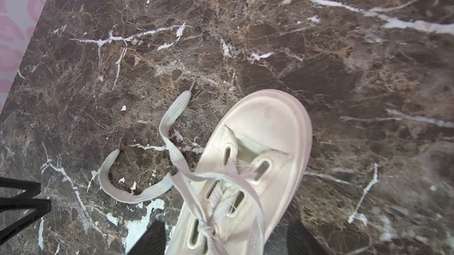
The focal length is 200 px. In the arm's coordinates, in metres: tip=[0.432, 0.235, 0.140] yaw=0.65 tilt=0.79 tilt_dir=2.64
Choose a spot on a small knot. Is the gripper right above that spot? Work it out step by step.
Small knot: pixel (208, 228)
Spot straight below the gripper: (254, 208)
Gap right in the picture ≈ -0.034 m
Gap up in the picture ≈ -0.014 m
Picture right, in the arm's axes = (cos(yaw), sin(yaw)) = (cos(0.65), sin(0.65)) = (0.796, 0.605)
Picture up, in the arm's axes = (-sin(yaw), cos(yaw)) = (-0.605, 0.796)
Move = gap right × picture right + gap up × picture up = -0.034 × (0.796, 0.605) + (-0.014) × (-0.605, 0.796) = (-0.019, -0.032) m
New position = tip + move = (0.432, 0.235) + (-0.019, -0.032) = (0.413, 0.203) m
Distance to move = √((-0.019)² + (-0.032)²) = 0.037 m
Lined up (within 0.02 m)? 0.037 ≥ 0.02, so no
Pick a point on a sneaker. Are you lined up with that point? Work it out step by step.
Sneaker: pixel (268, 129)
Spot straight below the gripper: (254, 208)
Gap right in the picture ≈ 0.011 m
Gap up in the picture ≈ 0.058 m
Picture right, in the arm's axes = (cos(yaw), sin(yaw)) = (cos(0.65), sin(0.65)) = (0.796, 0.605)
Picture up, in the arm's axes = (-sin(yaw), cos(yaw)) = (-0.605, 0.796)
Move = gap right × picture right + gap up × picture up = 0.011 × (0.796, 0.605) + 0.058 × (-0.605, 0.796) = (-0.026, 0.053) m
New position = tip + move = (0.432, 0.235) + (-0.026, 0.053) = (0.406, 0.288) m
Distance to move = √((-0.026)² + 0.053²) = 0.059 m
Lined up (within 0.02 m)? 0.059 ≥ 0.02, so no
